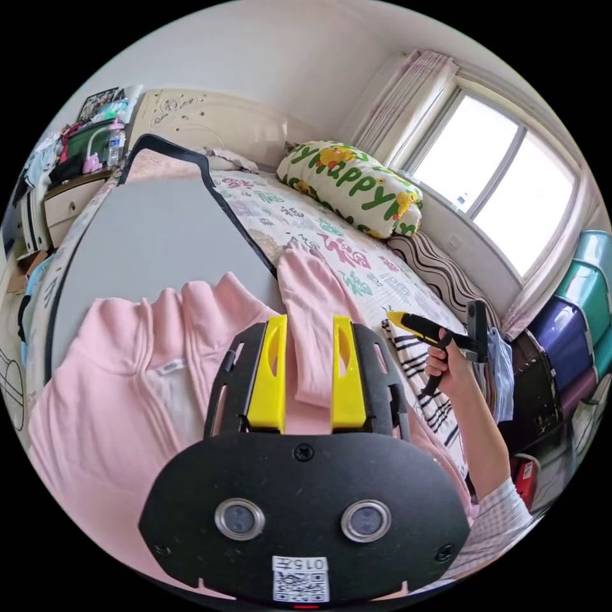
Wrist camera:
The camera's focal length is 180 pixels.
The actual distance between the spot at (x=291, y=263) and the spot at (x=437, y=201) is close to 56.3 inches.
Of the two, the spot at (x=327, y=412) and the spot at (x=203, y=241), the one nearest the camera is the spot at (x=327, y=412).
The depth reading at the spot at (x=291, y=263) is 15.4 inches.
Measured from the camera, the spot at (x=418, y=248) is 38.5 inches away.
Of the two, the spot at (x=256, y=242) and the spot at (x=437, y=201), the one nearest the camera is the spot at (x=256, y=242).
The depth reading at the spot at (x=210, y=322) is 8.3 inches.
